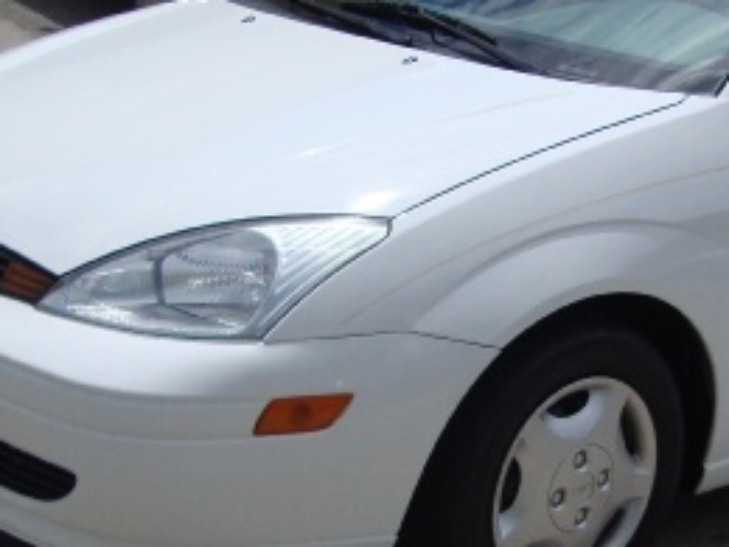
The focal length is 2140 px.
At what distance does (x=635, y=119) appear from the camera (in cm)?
439

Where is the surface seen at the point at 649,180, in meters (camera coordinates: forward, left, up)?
(4.31, -0.57, 0.19)

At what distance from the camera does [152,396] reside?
381 cm

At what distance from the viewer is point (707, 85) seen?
4.55 m

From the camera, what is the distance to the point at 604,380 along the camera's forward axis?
4.29m

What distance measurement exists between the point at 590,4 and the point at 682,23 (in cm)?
23

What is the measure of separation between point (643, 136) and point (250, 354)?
101 cm

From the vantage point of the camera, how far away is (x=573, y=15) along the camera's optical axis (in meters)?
4.82

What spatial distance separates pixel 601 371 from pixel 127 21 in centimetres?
171

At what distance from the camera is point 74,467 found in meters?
3.90

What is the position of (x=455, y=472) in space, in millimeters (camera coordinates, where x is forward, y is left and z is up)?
(4085, -173, -380)

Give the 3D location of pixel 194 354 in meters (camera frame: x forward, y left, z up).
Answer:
(3.85, 0.30, -0.15)

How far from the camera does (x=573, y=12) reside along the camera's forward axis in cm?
483

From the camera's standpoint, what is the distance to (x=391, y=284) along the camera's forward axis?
12.9 feet

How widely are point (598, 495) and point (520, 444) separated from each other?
0.90ft

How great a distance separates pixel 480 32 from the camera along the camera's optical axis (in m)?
4.83
